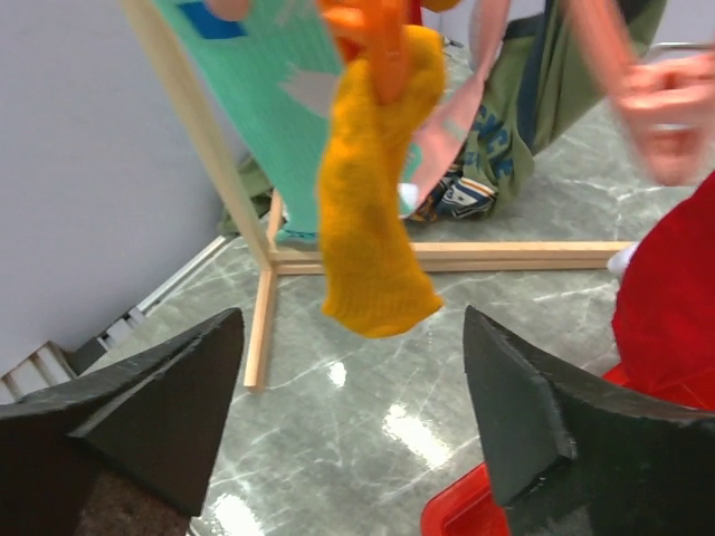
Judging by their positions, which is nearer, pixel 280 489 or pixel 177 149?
pixel 280 489

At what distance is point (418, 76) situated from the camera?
129 mm

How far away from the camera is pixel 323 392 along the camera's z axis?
42.1 cm

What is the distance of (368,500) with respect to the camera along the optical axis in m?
0.370

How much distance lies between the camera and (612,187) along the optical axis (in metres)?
0.525

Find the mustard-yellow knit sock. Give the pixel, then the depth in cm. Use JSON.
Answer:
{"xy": [373, 190], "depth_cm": 14.1}

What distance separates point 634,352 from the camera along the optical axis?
303mm

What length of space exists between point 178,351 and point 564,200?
51.2cm

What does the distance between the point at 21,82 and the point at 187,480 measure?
14.14 inches

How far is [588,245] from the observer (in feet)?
1.463

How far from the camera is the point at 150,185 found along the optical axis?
1.482 ft

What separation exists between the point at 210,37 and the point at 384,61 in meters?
0.090

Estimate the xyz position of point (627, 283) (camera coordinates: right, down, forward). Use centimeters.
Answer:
(17.2, 1.1, 28.6)

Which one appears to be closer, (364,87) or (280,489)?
(364,87)

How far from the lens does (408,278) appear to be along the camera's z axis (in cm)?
17.8

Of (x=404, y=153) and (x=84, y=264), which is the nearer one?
(x=404, y=153)

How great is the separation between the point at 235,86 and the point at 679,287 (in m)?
0.257

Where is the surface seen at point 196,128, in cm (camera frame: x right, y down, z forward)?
(-11.9, -9.6, 30.6)
